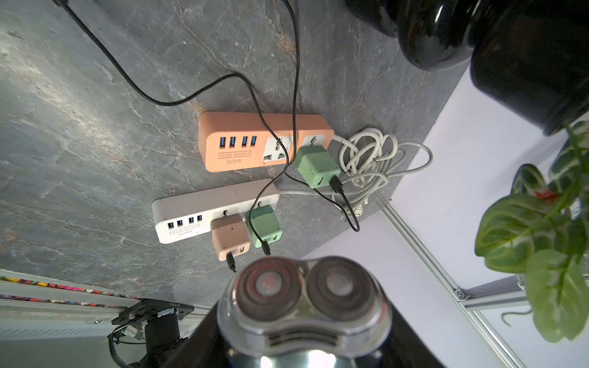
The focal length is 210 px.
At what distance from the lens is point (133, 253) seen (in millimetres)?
292

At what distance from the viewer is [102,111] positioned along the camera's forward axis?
0.522 ft

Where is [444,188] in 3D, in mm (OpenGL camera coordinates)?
(420, -20, -590)

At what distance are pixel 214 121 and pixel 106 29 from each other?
0.09 meters

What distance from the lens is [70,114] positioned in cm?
15.1

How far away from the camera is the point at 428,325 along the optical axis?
27.16 inches

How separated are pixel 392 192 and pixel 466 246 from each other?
0.25 metres

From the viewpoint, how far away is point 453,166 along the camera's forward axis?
534mm

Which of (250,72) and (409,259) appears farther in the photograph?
(409,259)

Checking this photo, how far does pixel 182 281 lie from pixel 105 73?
395 millimetres

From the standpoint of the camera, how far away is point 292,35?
0.19 meters

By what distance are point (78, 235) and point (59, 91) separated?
16.3 cm

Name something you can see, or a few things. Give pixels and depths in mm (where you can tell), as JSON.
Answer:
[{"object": "coiled white cord", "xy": [366, 159]}, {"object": "pink charger", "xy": [229, 237], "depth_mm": 265}]

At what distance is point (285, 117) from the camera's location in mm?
240

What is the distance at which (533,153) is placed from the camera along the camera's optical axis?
378mm

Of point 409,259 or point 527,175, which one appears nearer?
point 527,175

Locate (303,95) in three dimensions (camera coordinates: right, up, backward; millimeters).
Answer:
(7, 94, -243)

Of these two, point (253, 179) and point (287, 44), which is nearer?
point (287, 44)
